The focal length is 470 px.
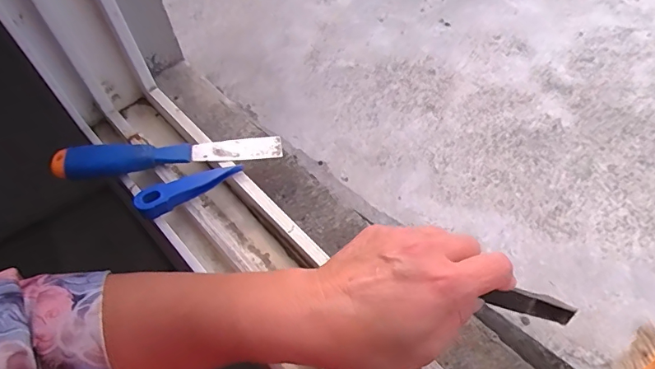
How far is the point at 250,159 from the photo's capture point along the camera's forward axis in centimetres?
40.4

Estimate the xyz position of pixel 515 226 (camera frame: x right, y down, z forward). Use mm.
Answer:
(983, 221, 2438)

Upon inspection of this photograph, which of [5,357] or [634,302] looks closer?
[5,357]

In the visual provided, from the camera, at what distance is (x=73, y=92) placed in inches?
16.69

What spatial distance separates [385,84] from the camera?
2856mm

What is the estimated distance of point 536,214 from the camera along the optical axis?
2403 millimetres

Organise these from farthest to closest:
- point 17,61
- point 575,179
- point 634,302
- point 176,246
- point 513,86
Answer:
point 513,86, point 575,179, point 634,302, point 17,61, point 176,246

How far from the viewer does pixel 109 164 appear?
37.4 centimetres

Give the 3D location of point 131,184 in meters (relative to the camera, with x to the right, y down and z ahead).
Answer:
(-0.165, 0.000, 0.393)

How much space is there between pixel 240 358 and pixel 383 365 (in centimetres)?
7.9

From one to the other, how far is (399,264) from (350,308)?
35 mm

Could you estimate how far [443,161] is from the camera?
2.626m

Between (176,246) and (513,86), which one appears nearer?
(176,246)

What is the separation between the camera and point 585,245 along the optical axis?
7.538 feet

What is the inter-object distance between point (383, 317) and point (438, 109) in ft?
8.697

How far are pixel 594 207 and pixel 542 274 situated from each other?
16.92 inches

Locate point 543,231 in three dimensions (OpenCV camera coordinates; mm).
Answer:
(1102, 237, 2381)

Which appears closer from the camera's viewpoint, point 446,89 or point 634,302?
point 634,302

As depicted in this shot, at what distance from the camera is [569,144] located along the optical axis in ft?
8.268

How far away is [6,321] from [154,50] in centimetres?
32.4

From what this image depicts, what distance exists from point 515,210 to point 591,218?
35.4cm

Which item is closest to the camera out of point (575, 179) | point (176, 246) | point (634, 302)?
point (176, 246)

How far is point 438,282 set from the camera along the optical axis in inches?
9.40
